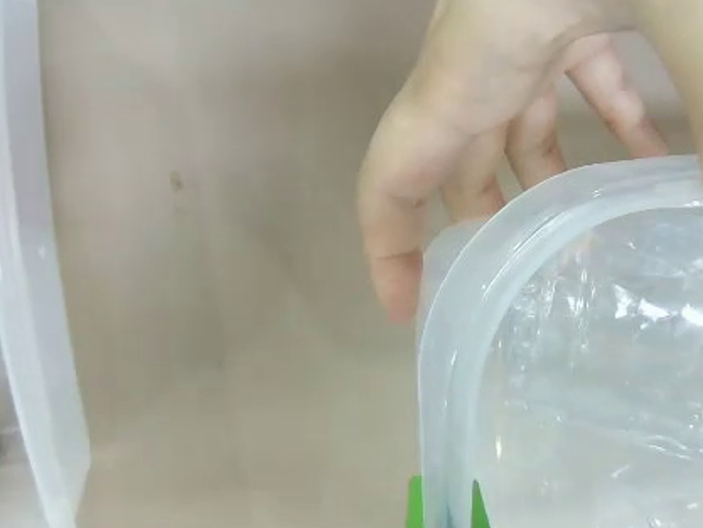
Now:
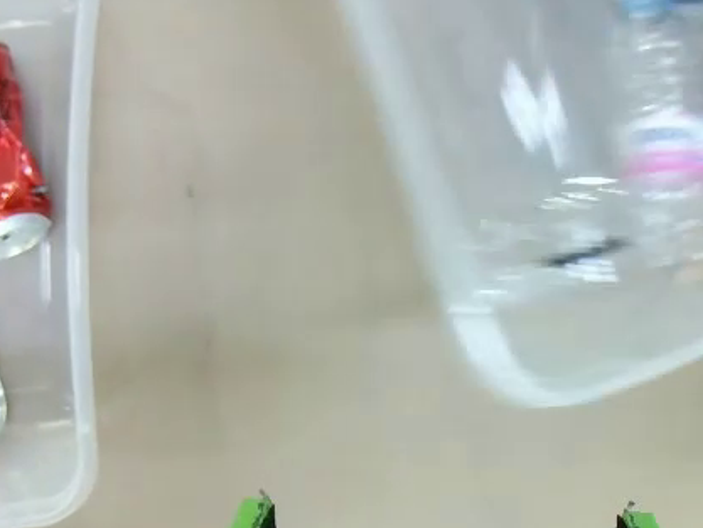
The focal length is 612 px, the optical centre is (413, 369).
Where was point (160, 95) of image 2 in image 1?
[127, 63]
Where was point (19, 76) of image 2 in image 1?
out of view
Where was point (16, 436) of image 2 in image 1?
[14, 478]
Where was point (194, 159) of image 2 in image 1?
[177, 140]
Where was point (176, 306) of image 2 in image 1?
[174, 324]
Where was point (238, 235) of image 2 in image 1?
[242, 231]
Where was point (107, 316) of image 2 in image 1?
[94, 341]
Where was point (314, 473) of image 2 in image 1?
[358, 504]
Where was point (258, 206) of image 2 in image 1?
[264, 192]
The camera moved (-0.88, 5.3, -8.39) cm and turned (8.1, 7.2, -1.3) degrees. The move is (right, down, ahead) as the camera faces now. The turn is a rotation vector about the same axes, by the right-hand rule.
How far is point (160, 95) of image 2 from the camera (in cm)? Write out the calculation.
In image 1: (127, 63)
Lens distortion: too large to triangulate
Depth by eye ≈ 32.5 cm
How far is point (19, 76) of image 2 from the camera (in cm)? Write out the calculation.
In image 1: out of view, so can't triangulate
Depth by eye ≈ 29.3 cm
